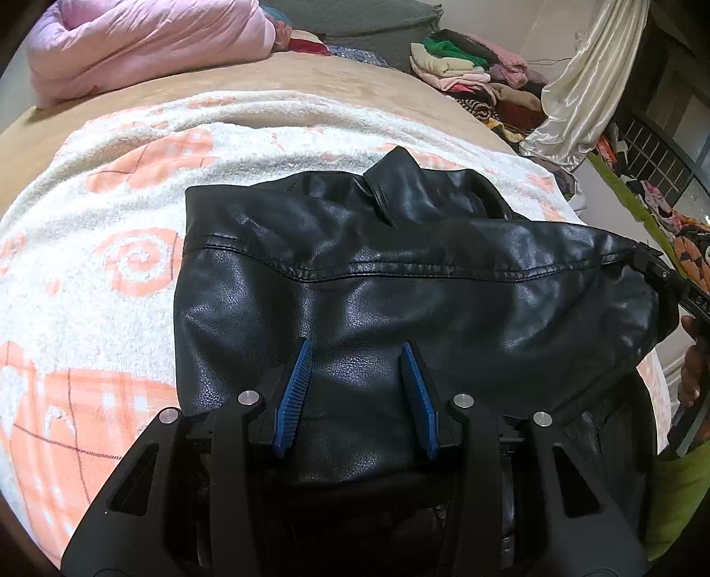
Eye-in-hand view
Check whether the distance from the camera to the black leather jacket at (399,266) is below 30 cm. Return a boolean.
true
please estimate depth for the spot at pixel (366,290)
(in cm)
13.1
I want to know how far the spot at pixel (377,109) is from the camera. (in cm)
44.3
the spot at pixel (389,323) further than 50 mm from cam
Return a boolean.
true
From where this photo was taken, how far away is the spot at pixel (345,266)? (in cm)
13.5
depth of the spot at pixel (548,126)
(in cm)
125.2
